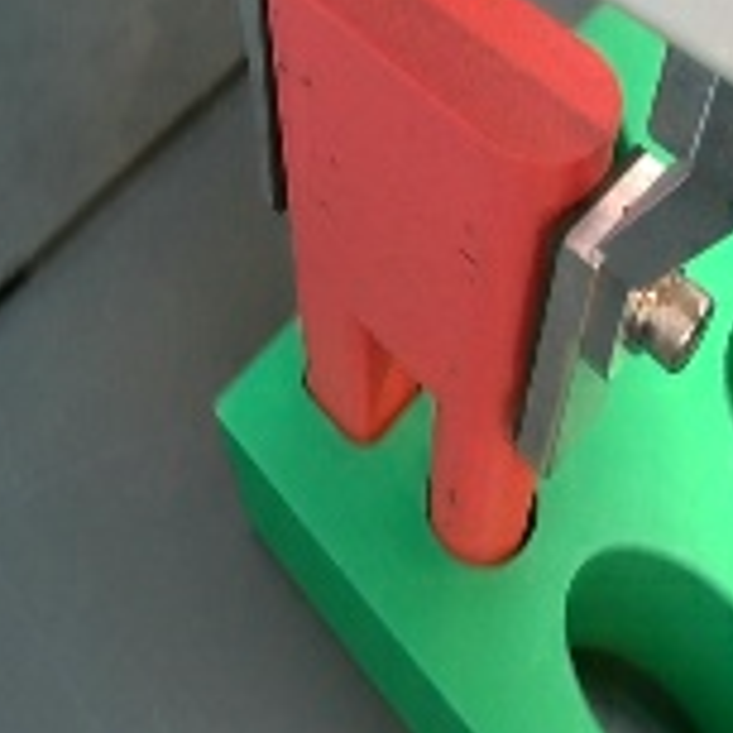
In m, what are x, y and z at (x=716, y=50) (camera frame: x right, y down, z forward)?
(0.031, -0.021, 0.068)

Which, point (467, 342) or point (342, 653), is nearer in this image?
point (467, 342)

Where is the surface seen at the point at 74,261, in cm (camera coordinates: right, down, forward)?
(-11.2, -3.0, 29.0)

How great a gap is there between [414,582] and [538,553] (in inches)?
1.16

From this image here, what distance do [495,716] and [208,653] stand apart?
9.6 centimetres

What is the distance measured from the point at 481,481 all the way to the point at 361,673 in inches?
3.03

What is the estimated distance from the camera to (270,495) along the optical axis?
0.19 metres

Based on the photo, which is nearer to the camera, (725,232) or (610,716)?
(725,232)

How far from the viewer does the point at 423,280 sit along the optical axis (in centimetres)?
14.0

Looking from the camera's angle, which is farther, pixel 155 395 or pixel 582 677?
pixel 155 395

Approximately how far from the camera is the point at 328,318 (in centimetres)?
17.8

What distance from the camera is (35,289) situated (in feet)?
0.94

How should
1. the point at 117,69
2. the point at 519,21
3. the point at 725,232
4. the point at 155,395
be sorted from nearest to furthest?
1. the point at 725,232
2. the point at 519,21
3. the point at 155,395
4. the point at 117,69

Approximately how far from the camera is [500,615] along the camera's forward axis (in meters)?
0.17

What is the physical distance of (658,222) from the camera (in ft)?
0.34

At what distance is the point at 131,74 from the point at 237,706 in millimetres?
193

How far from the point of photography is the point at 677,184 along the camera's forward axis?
0.326 ft

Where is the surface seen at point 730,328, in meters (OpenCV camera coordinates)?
(0.096, -0.007, 0.198)

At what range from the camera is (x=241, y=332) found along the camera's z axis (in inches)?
10.65

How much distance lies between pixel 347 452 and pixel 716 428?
0.301 feet

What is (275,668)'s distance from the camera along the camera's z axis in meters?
0.21

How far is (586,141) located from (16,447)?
213mm

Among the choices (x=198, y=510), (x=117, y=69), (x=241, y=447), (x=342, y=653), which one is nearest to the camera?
(x=241, y=447)
